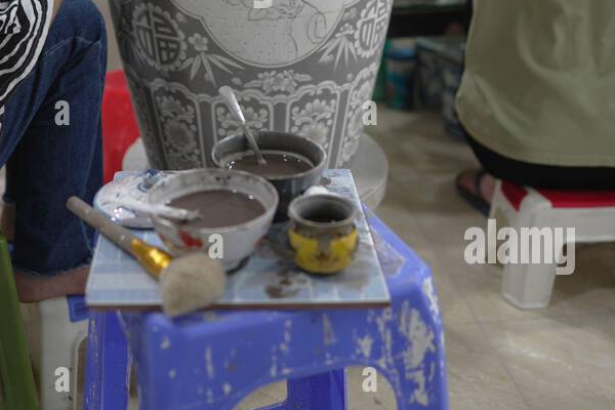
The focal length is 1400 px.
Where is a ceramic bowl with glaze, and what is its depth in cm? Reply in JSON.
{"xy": [215, 232], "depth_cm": 126.5}
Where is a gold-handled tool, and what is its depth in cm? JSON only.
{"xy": [159, 264], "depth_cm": 128.2}
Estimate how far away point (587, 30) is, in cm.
205.7
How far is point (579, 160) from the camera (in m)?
2.034
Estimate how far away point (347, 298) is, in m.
1.254
